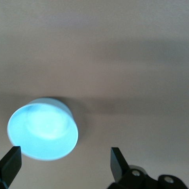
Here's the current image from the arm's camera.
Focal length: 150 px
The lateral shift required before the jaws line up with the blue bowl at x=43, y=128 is 0.056 metres to the left.
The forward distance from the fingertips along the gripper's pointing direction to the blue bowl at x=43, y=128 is 0.139 metres.
